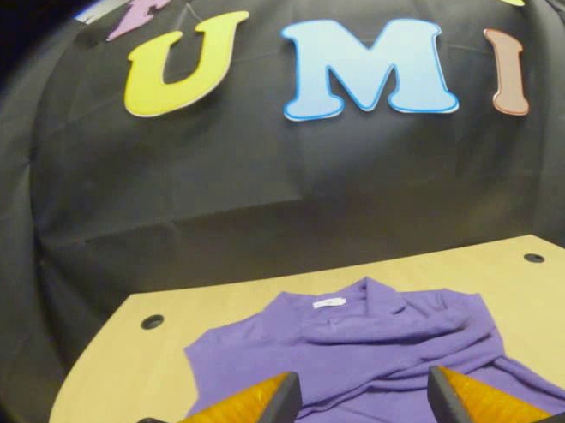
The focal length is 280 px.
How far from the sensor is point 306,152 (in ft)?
1.75

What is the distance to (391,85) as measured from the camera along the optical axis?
46.8 centimetres

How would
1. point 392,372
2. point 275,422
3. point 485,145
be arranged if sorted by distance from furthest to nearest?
1. point 485,145
2. point 392,372
3. point 275,422

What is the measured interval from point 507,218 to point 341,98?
55.6cm

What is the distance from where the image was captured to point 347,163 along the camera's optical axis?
0.54 m

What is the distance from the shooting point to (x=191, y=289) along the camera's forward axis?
67.9 centimetres

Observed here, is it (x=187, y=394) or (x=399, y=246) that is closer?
(x=187, y=394)

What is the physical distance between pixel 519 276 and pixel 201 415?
2.227ft

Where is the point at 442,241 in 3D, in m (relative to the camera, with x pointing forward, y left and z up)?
(0.581, -0.388, -0.075)

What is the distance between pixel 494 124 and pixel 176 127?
72.6cm

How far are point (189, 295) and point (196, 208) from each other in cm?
25.0

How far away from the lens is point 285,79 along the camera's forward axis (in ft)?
1.61

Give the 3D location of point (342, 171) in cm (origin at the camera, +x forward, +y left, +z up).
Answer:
(54.0, -11.7, 9.3)

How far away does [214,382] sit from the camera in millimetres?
326

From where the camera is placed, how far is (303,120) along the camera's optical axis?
1.674 feet

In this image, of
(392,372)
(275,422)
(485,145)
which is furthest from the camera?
(485,145)

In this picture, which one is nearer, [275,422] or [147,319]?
[275,422]

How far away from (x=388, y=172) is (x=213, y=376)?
537mm

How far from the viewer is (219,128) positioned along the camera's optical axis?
559mm

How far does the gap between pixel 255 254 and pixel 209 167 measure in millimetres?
252

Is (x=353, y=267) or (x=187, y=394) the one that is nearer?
(x=187, y=394)

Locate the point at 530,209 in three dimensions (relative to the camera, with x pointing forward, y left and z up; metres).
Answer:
(0.531, -0.671, 0.037)

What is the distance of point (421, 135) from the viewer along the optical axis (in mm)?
502
